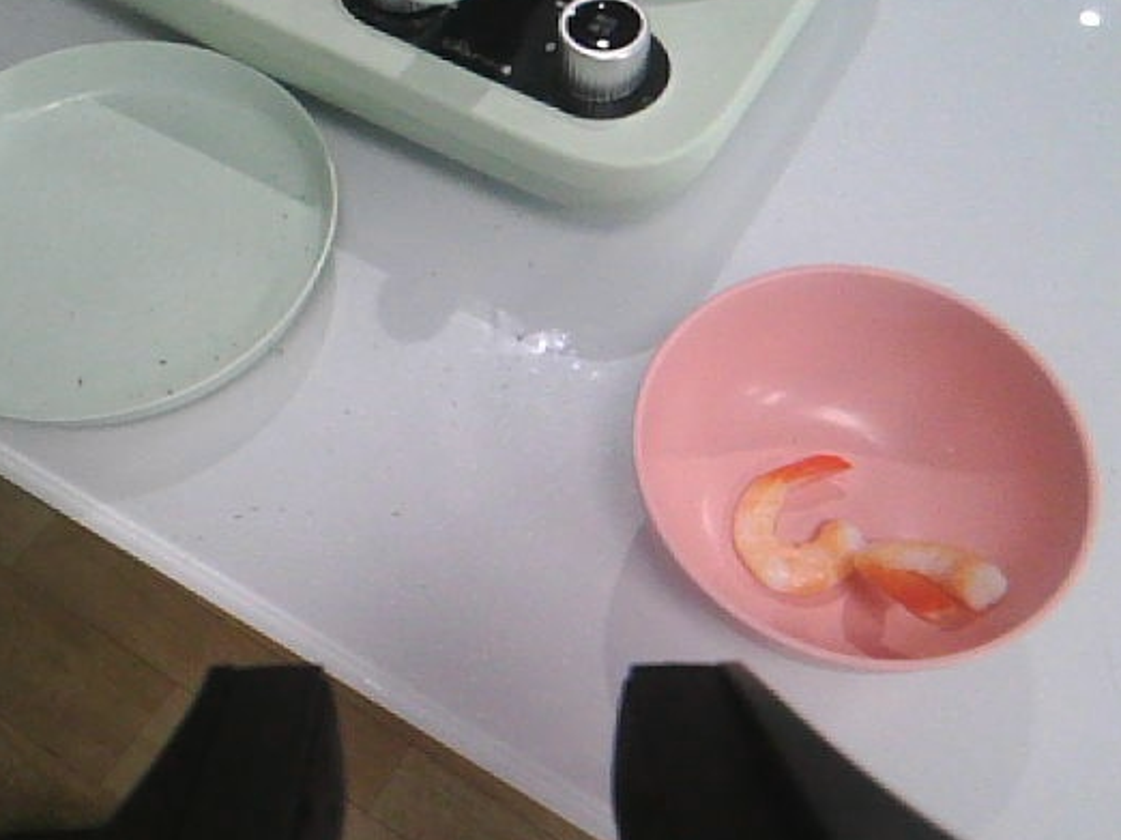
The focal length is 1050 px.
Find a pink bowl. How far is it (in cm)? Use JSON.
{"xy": [872, 366], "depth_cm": 36.5}
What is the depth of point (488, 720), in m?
0.347
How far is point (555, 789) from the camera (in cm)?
33.7
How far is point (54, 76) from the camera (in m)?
0.457
